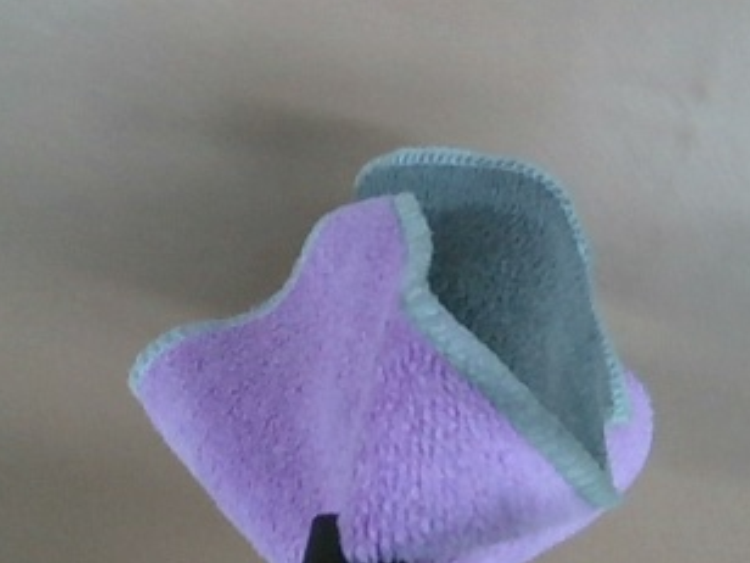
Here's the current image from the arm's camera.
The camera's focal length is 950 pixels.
[INFO] lens-to-towel at column 432, row 391 distance: 0.149 meters
[INFO] the towel at column 432, row 391 measured width: 0.085 meters
